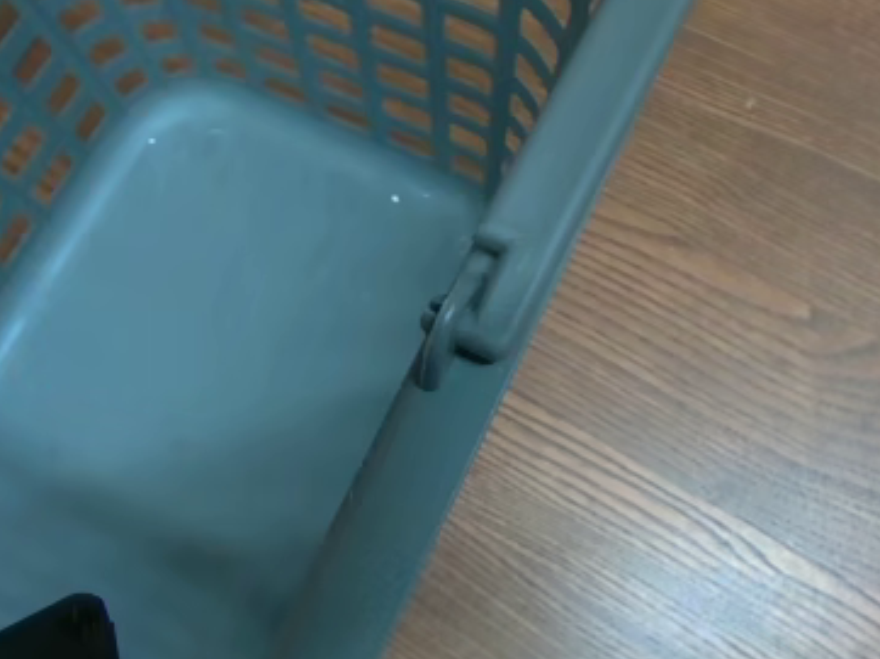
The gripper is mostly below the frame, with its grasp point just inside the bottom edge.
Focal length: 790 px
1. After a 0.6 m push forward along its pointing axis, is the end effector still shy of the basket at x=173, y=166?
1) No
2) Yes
1
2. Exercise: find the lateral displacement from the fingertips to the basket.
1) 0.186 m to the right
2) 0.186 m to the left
2
